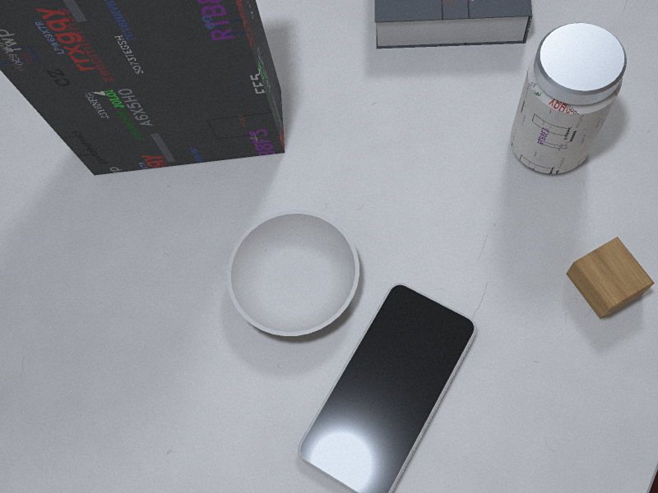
- What distance separates point (436,434) from the camera?
- roughly 475 millimetres
- Let me check the distance from point (341,440) to the jar at (567,96).
- roughly 268 millimetres
- Say whether the jar at (567,96) sits closer to the lens than point (106,127) does.
- yes
- What is the true 3D distance from the bowl at (293,273) to point (518,63)?
- roughly 255 millimetres
- What depth would a depth sensor at the camera report for point (518,63)?
- roughly 576 millimetres
- How far does the block at (609,278) lie from the point of view of this shot?
- roughly 476 millimetres
- What is the distance between the camera and the phone at (387,391)?
- roughly 480 millimetres
